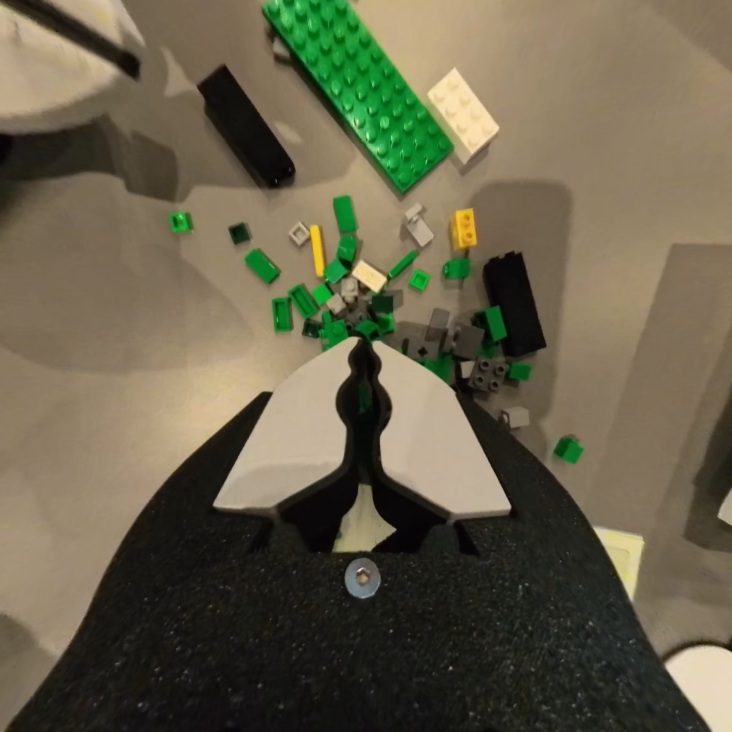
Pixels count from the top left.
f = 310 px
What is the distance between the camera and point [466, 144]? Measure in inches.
Roughly 5.4 in.

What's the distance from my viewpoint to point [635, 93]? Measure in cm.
I'd say 14.6 cm.

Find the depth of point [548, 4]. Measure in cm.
The camera is 14.0 cm from point [548, 4].

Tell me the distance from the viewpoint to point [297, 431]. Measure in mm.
81 mm or so.

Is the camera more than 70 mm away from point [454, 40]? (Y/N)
Y.

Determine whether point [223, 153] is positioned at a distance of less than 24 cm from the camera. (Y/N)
Y.

